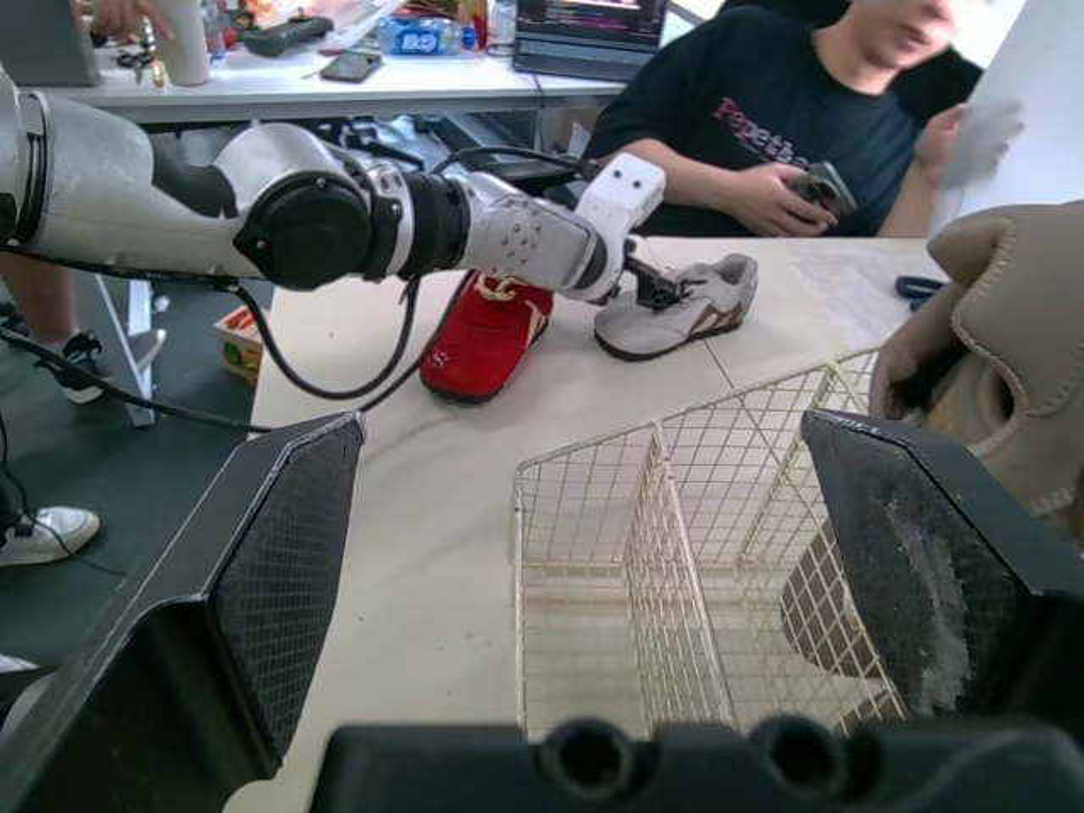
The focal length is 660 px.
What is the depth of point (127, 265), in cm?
29.6
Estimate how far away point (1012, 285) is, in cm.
16.2
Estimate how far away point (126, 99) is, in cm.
101.6
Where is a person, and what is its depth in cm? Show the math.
Position in the image: (798, 126)
Opposite edges: (598, 118), (957, 118)
Span in pixels = 957 − 598 = 359 px
Real span ≈ 48.2 cm
Depth = focal length × real span / span in pixels = 660 × 48.2 / 359 = 88.6 cm
